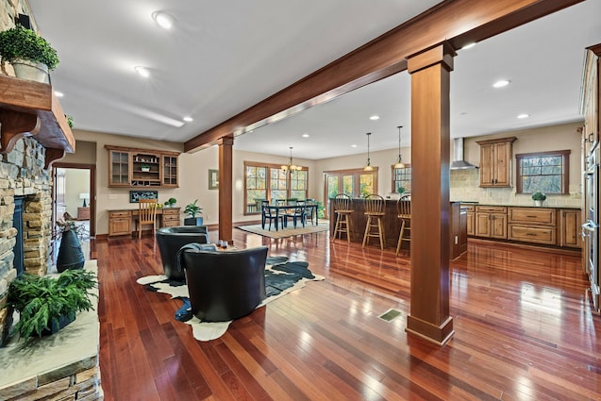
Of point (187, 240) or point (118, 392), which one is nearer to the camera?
point (118, 392)

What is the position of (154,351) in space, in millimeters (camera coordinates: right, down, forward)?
(-1154, 1191, 2060)

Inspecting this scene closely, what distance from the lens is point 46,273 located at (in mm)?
2732

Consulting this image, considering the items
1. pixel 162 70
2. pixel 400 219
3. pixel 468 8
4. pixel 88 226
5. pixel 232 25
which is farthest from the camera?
pixel 88 226

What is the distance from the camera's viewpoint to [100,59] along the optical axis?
3010 millimetres

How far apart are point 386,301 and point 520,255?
3956mm

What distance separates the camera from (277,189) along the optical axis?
11.0 metres

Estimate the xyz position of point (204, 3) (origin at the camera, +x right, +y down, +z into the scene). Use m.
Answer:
(-0.78, -1.60, 2.12)

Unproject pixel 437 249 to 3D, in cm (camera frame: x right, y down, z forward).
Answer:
(112, 40, 213)

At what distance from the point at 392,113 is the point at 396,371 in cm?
441

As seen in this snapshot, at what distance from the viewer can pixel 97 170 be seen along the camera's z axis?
673 cm

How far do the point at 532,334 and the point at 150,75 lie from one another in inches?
198

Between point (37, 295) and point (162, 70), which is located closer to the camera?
point (37, 295)

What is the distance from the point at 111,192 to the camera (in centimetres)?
697

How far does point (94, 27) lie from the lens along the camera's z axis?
2.44 m

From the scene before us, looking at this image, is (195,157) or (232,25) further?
(195,157)

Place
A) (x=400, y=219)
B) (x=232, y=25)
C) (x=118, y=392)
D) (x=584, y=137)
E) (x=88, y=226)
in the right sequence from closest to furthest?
(x=118, y=392) < (x=232, y=25) < (x=584, y=137) < (x=400, y=219) < (x=88, y=226)

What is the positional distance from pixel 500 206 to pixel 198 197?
8298mm

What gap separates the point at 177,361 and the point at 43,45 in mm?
2148

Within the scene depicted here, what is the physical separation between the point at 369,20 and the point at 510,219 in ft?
19.2

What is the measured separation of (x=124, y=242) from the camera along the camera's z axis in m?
6.31

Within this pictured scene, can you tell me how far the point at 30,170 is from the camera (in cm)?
215

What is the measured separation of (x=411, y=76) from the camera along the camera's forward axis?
2.30 metres
